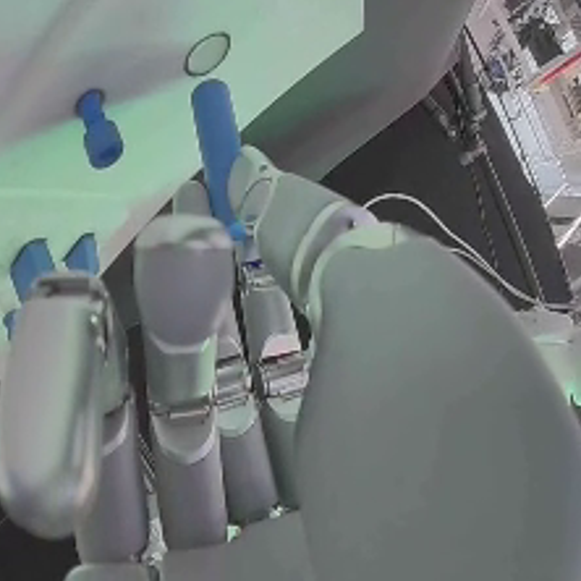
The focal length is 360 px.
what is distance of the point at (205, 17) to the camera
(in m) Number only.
0.122
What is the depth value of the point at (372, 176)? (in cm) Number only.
65.5
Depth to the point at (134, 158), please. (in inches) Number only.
6.8
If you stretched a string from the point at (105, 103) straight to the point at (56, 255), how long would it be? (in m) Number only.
0.100
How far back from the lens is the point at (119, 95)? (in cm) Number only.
12.5
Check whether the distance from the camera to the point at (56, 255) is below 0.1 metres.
no
